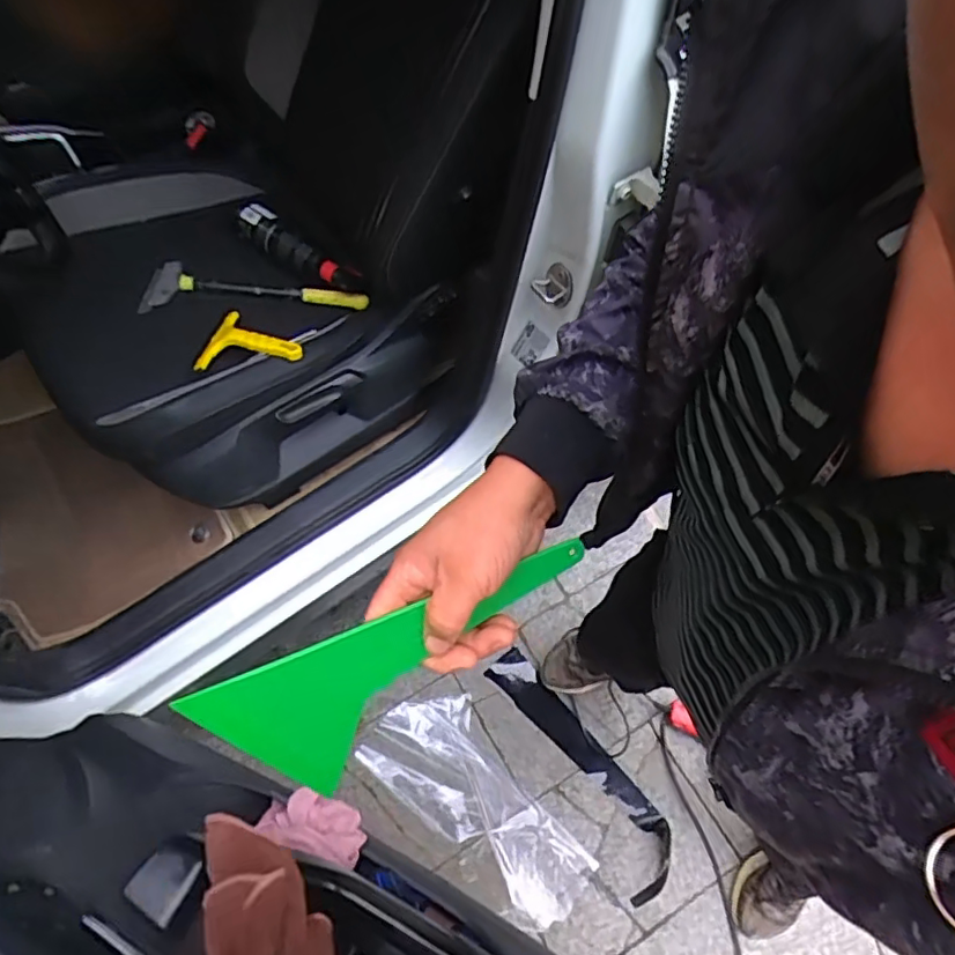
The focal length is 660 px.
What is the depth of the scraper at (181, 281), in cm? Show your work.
Endpoints: (141, 297), (368, 295)
True size ~ 37.9 cm
Size in pixels = sqrt((368 - 141)**2 + (297 - 295)**2) = 227 px
Distance = focal length * true size / size in pixels = 660 * 37.9 / 227 = 110.2 cm
